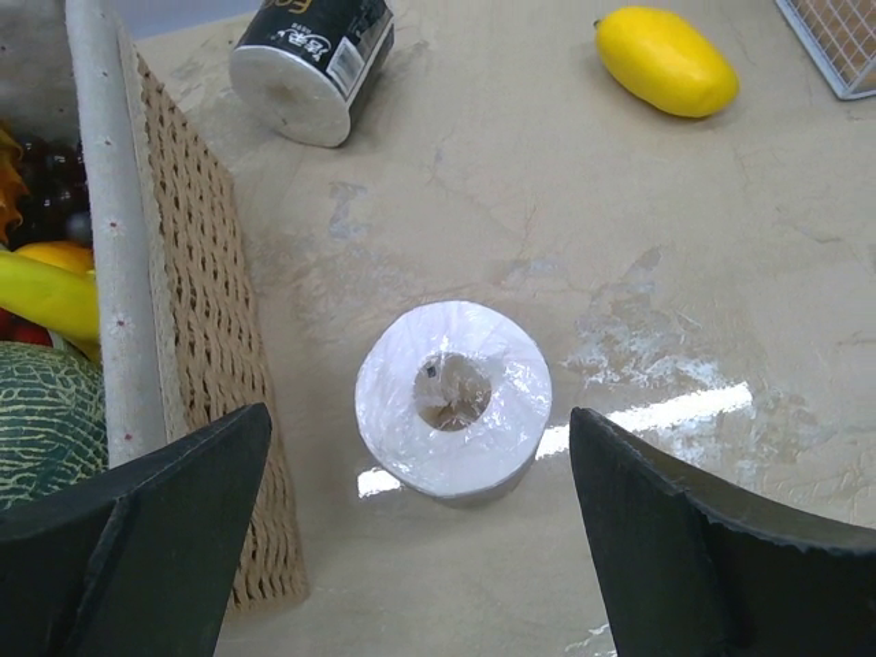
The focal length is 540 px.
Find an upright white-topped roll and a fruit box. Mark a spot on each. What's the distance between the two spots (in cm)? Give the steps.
Upright white-topped roll: at (455, 396), depth ~ 26.5 cm
Fruit box: at (178, 315), depth ~ 27.2 cm
Gap across the image ~ 14.7 cm
Depth gap = 27.2 - 26.5 = 0.7 cm
Distance = sqrt(gap across the image**2 + depth gap**2) = sqrt(14.7**2 + 0.7**2) = 14.7 cm
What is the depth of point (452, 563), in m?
0.332
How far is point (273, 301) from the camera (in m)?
0.411
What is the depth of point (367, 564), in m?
0.337
